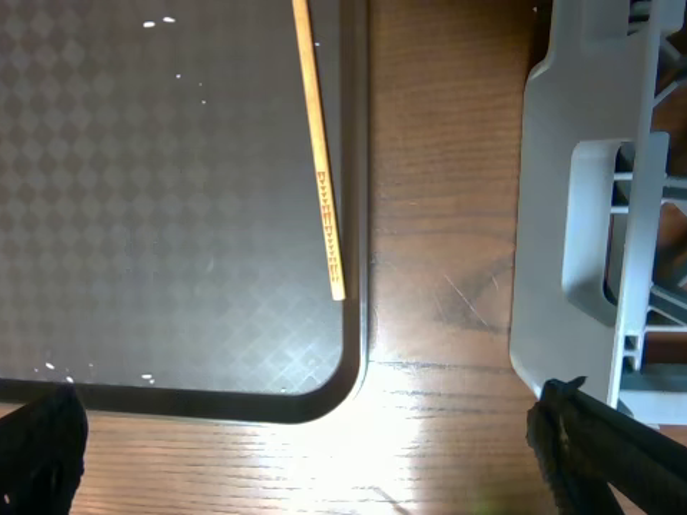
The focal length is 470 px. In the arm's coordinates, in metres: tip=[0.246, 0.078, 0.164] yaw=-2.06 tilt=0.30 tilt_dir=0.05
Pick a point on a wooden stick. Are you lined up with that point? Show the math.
Wooden stick: at (338, 293)
Spot straight below the gripper: (350, 265)
Gap right in the picture ≈ -0.007 m
Gap up in the picture ≈ -0.017 m
Picture right, in the arm's axes = (cos(yaw), sin(yaw)) = (cos(-2.06), sin(-2.06)) = (-0.470, -0.883)
Picture up, in the arm's axes = (-sin(yaw), cos(yaw)) = (0.883, -0.470)
Move = gap right × picture right + gap up × picture up = -0.007 × (-0.470, -0.883) + (-0.017) × (0.883, -0.470) = (-0.012, 0.014) m
Goal = tip + move = (0.246, 0.078) + (-0.012, 0.014) = (0.234, 0.092) m
Distance to move = √((-0.012)² + 0.014²) = 0.018 m
Lined up (within 0.02 m)? 0.018 < 0.02, so yes
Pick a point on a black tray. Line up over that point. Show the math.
Black tray: at (93, 122)
Spot straight below the gripper: (350, 265)
Gap right in the picture ≈ -0.152 m
Gap up in the picture ≈ 0.081 m
Picture right, in the arm's axes = (cos(yaw), sin(yaw)) = (cos(-2.06), sin(-2.06)) = (-0.470, -0.883)
Picture up, in the arm's axes = (-sin(yaw), cos(yaw)) = (0.883, -0.470)
Move = gap right × picture right + gap up × picture up = -0.152 × (-0.470, -0.883) + 0.081 × (0.883, -0.470) = (0.143, 0.096) m
Goal = tip + move = (0.246, 0.078) + (0.143, 0.096) = (0.389, 0.174) m
Distance to move = √(0.143² + 0.096²) = 0.172 m
Lined up before moving (within 0.02 m)? 0.172 ≥ 0.02, so no
